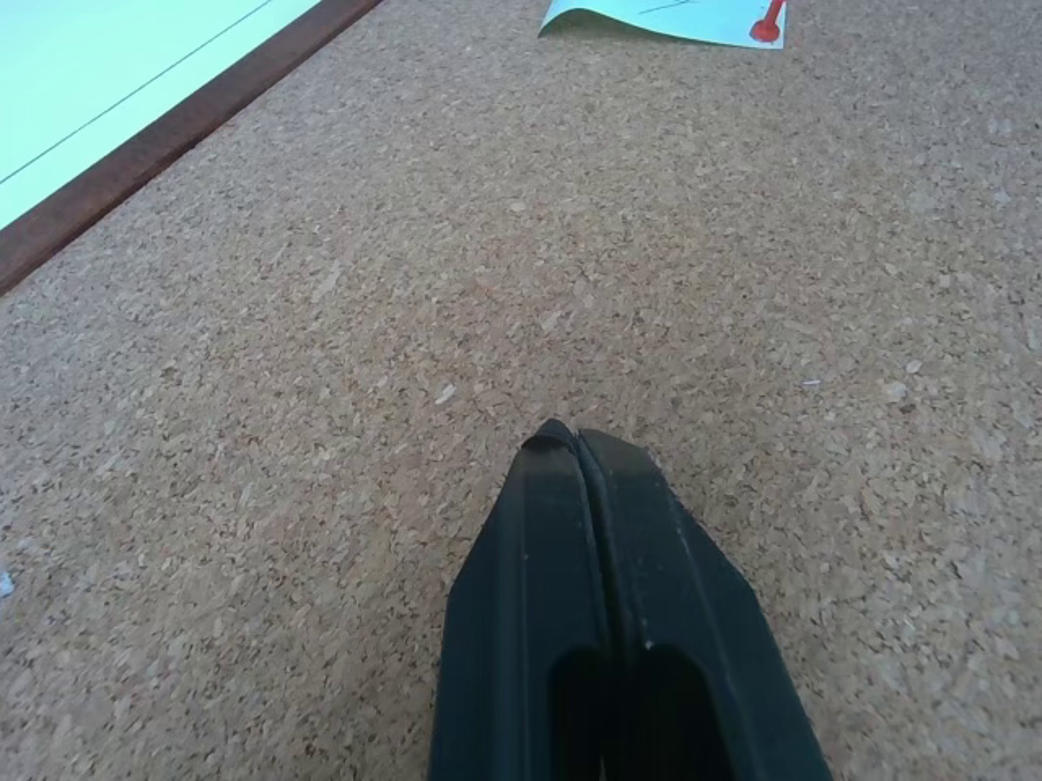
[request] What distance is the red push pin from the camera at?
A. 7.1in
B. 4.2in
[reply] A
